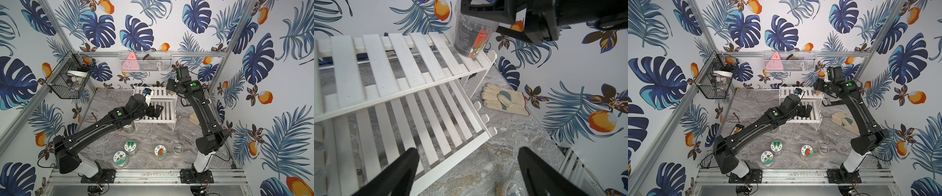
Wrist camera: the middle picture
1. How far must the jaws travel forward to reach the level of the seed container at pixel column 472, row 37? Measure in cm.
12.9 centimetres.
